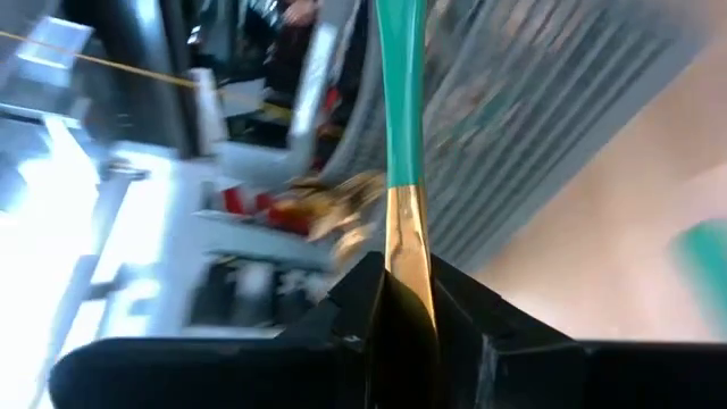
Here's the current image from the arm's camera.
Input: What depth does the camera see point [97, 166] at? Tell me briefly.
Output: In camera coordinates, point [97, 166] has a depth of 3370mm.
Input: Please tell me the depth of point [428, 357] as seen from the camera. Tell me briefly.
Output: From where the picture was taken, point [428, 357] is about 81mm away.
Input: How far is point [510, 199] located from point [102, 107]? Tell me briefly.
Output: A straight line from point [510, 199] to point [102, 107] would be 4097mm long.
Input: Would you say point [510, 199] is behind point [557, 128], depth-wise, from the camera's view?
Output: yes
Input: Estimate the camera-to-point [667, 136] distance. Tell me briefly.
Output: Point [667, 136] lies at roughly 216mm from the camera.
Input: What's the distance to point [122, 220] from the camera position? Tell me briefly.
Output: The camera sees point [122, 220] at a depth of 3600mm.
